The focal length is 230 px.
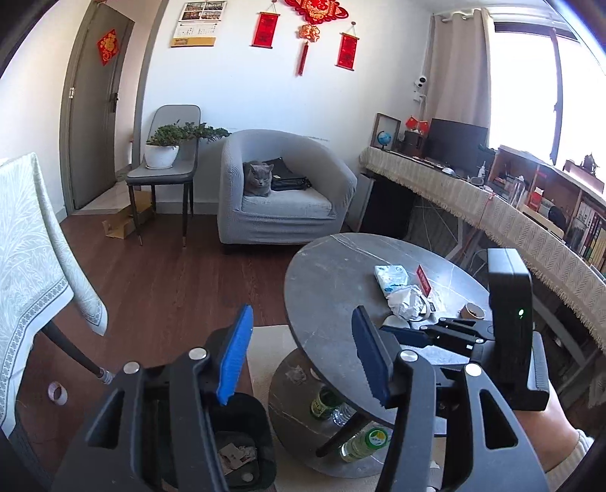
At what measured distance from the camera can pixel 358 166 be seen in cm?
180.8

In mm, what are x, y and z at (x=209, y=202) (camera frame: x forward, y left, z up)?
(1621, 685, 358)

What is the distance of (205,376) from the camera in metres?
0.066

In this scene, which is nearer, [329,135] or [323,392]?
[323,392]

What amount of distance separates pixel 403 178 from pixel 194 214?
59.80 inches

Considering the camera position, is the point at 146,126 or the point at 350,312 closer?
the point at 350,312

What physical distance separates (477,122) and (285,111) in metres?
1.396

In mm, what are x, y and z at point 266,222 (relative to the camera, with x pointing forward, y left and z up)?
(1159, 174, 142)

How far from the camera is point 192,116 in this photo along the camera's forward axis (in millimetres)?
1223

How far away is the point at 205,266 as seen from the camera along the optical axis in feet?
3.779

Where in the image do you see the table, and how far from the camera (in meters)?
[330, 273], 0.390 meters

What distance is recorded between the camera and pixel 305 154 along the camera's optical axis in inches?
57.02

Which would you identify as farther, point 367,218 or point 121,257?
point 367,218

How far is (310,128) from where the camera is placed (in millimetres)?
1553

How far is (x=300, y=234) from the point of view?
1.267 metres

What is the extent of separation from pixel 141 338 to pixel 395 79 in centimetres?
236.4

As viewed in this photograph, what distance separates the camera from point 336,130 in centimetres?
160.3

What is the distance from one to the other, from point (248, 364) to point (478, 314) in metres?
0.714
